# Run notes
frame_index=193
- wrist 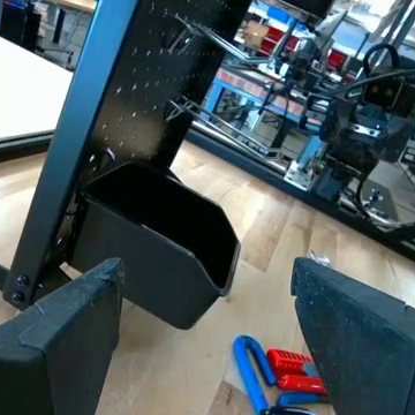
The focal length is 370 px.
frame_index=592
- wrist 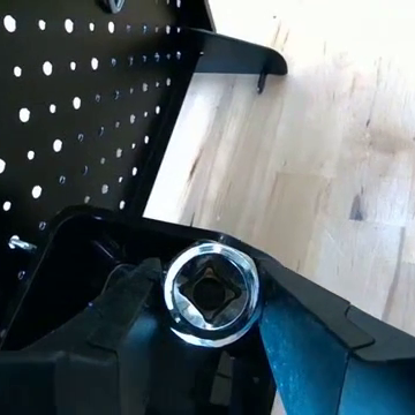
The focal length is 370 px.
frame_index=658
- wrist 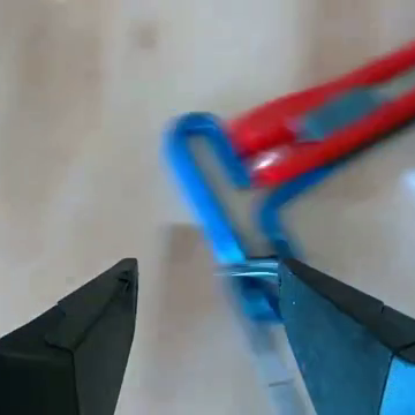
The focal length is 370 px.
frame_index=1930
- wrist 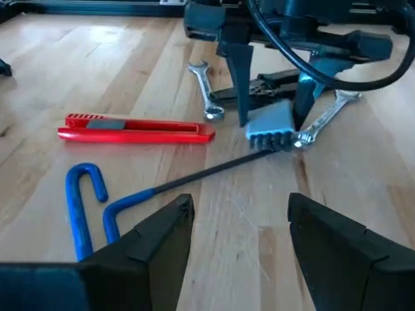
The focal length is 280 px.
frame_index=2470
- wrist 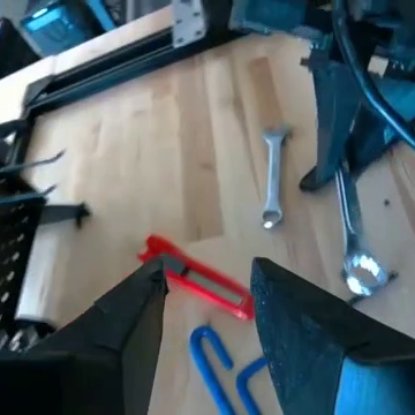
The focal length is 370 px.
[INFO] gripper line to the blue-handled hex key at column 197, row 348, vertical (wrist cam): 0.179 m down
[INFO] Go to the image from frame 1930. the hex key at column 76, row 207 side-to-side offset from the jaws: 0.116 m to the left
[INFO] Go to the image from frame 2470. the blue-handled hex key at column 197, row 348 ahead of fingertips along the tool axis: 0.181 m
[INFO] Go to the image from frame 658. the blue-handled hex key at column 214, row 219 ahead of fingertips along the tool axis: 0.061 m
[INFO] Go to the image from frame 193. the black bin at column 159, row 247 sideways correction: 0.022 m to the left
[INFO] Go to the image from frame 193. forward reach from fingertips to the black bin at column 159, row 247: 0.106 m
